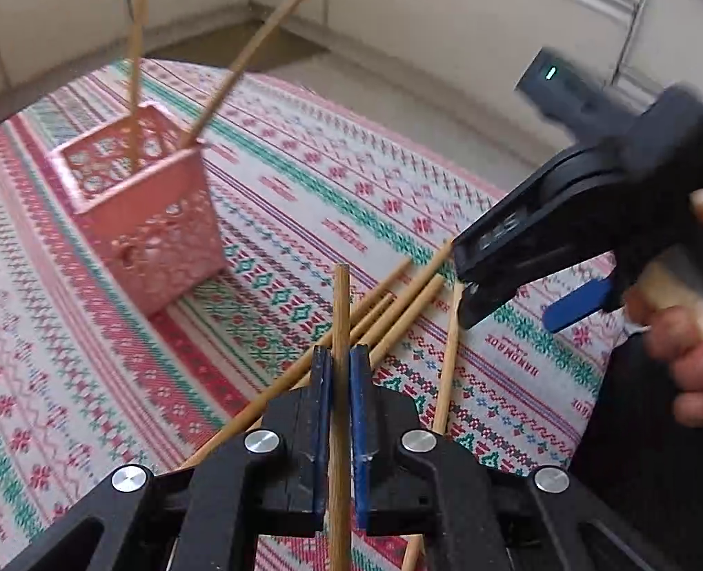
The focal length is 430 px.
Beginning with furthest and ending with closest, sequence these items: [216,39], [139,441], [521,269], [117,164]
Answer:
1. [216,39]
2. [117,164]
3. [139,441]
4. [521,269]

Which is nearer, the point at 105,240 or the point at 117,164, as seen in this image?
the point at 105,240

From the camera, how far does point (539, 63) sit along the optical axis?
16.3 centimetres

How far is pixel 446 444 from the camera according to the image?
0.271 ft

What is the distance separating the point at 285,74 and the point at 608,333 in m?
0.981

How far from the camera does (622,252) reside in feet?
0.418

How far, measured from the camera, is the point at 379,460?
8.2 cm

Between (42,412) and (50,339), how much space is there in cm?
5.3

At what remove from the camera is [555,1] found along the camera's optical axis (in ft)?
1.763

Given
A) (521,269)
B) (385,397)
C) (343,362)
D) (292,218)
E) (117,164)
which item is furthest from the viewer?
(292,218)

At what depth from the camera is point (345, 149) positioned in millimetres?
368

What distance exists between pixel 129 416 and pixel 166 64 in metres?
0.449

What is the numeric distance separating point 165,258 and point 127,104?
287 millimetres

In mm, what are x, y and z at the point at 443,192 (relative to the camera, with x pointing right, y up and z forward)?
(76, 77, 342)

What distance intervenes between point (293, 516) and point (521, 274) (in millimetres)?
144

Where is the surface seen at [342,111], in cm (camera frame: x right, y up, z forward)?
(-0.9, 17.7, 40.9)

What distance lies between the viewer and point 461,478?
0.073 meters

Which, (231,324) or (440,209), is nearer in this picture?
(231,324)

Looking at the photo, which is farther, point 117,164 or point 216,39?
point 216,39

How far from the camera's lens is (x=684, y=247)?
0.369ft

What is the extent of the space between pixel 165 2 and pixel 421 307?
4.026ft

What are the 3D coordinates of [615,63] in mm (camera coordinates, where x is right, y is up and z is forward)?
(435, 353, 526)

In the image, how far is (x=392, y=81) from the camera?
98.0cm
